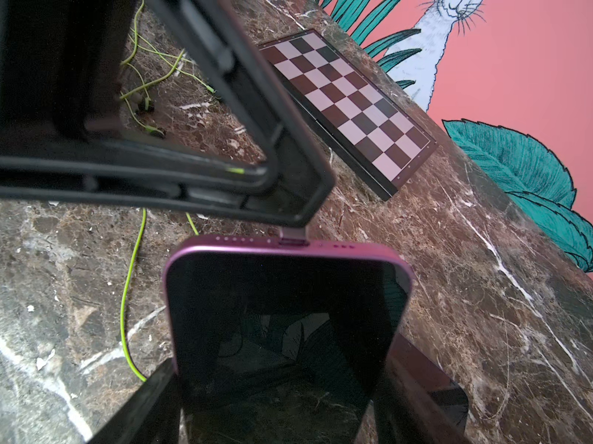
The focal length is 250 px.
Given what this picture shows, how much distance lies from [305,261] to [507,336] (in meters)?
0.383

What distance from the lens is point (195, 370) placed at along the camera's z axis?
0.245ft

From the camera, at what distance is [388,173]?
0.337m

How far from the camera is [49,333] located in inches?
6.64

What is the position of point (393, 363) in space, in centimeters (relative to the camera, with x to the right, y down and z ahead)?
(3.3, 4.6, 8.8)

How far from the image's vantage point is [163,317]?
0.200 m

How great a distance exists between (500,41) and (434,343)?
0.443 m

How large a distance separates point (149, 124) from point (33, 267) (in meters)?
0.174

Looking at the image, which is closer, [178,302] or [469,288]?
[178,302]

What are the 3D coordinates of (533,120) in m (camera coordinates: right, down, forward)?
(0.376, -0.151, 0.437)

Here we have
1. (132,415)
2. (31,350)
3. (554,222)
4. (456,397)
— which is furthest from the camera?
(554,222)

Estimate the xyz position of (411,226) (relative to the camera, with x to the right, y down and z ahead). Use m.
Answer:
(0.153, 0.007, 0.351)

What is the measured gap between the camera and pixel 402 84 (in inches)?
21.43

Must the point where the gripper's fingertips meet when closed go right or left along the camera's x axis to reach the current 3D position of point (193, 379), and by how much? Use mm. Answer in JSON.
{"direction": "left", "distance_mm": 25}

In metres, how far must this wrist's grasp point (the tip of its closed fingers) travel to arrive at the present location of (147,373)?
0.149

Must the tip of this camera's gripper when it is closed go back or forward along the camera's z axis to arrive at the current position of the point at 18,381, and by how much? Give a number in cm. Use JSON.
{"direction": "forward", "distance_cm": 5.8}

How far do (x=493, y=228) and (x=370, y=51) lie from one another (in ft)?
1.335

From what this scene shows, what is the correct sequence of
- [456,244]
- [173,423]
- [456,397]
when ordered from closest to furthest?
1. [173,423]
2. [456,397]
3. [456,244]

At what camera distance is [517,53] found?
1.374 feet

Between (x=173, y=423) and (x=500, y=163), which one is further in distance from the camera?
(x=500, y=163)

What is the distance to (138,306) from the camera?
0.646 feet

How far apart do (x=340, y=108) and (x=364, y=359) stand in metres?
0.343

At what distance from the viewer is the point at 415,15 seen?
0.482 metres

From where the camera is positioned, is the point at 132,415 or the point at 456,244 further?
the point at 456,244

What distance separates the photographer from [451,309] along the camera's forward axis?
0.313 metres

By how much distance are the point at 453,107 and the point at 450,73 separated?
0.056 metres

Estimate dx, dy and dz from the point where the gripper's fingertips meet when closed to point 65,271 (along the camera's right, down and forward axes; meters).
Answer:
(-0.184, -0.015, 0.095)
